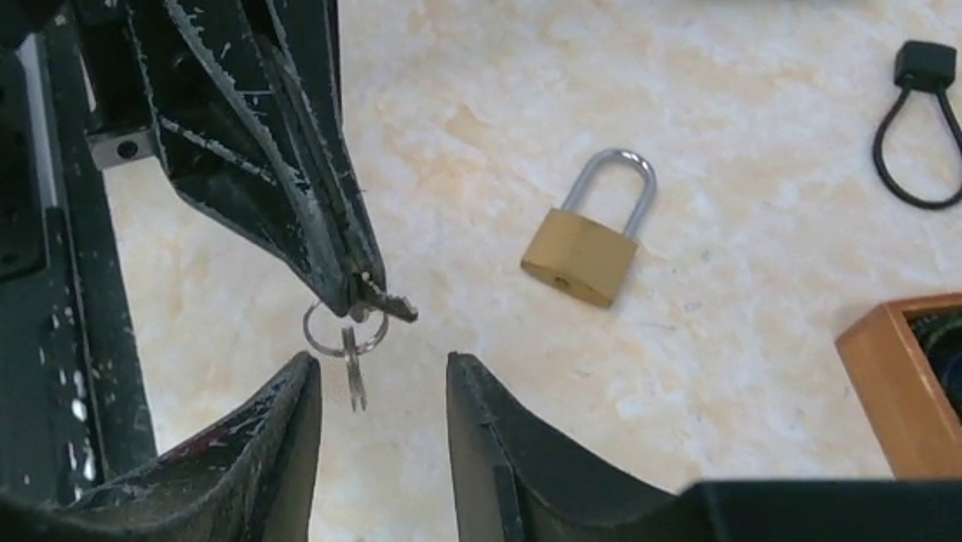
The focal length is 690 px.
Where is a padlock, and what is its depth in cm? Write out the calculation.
Pixel: (575, 255)
Edges: (563, 204), (635, 240)
Apparent size = sqrt((635 - 563)^2 + (240 - 204)^2) = 80 px
Physical size: about 5.0 cm
Distance = focal length * physical size / apparent size = 690 * 5.0 / 80 = 43.1 cm
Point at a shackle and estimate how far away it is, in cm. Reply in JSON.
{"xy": [623, 157], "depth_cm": 45.2}
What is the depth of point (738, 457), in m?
0.352
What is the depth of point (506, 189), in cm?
44.2
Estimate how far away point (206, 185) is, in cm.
20.2
